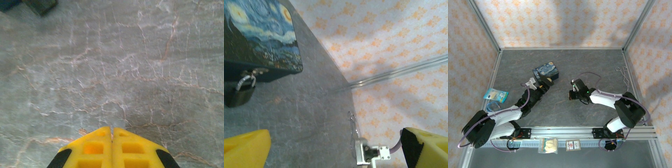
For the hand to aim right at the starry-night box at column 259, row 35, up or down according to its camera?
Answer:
Looks like up.
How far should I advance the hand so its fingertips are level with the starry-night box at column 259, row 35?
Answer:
I'd say 11.2 cm.
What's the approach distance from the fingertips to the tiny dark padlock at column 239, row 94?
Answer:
Around 8.5 cm to go.
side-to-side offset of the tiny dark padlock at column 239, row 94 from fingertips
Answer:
That's 12.7 cm left.
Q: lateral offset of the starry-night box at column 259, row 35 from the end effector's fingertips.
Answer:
Roughly 9.8 cm left for the starry-night box at column 259, row 35.
